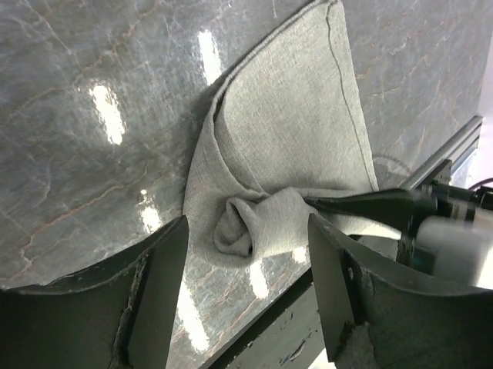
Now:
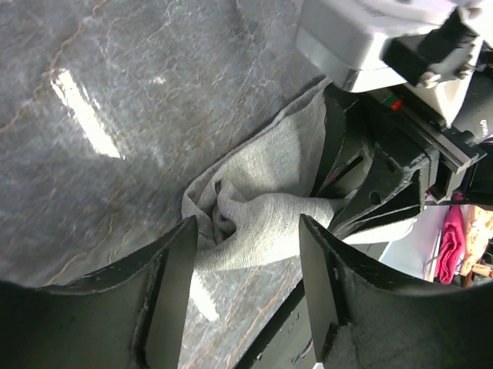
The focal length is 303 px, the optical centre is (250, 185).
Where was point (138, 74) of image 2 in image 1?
[190, 51]
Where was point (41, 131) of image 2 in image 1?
[112, 77]
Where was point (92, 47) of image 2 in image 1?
[161, 22]
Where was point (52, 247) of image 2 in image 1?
[99, 173]
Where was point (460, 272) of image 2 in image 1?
hidden
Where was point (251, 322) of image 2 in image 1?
[247, 304]
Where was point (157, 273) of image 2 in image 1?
on the gripper
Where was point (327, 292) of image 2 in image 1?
on the gripper
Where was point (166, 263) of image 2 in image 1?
on the gripper
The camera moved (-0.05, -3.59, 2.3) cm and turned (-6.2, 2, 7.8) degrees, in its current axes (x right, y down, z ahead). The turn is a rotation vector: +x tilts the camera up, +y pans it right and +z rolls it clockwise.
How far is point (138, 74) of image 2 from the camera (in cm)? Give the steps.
Same point in image 1: (190, 51)
Lens distortion: small
With the camera's turn undone = (190, 51) rotated by (6.2, -2, -7.8) degrees = (154, 19)
Disparity in y = 19 − 74 = -55 px
Pixels from centre = 19 − 185 = -166 px
Depth = (focal length × move down − pixels from centre × move ahead) ÷ disparity = (303 × (-3.59) − (-166) × 2.3) ÷ (-55) = (-1087.77 − (-381.8)) ÷ (-55) = -705.97 ÷ (-55) = 12.8 cm
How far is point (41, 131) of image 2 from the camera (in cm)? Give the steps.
Same point in image 1: (112, 77)
Lens distortion: small
With the camera's turn undone = (112, 77) rotated by (6.2, -2, -7.8) degrees = (76, 58)
Disparity in y = 58 − 131 = -73 px
Pixels from centre = 58 − 185 = -127 px
Depth = (focal length × move down − pixels from centre × move ahead) ÷ disparity = (303 × (-3.59) − (-127) × 2.3) ÷ (-73) = (-1087.77 − (-292.1)) ÷ (-73) = -795.67 ÷ (-73) = 10.9 cm
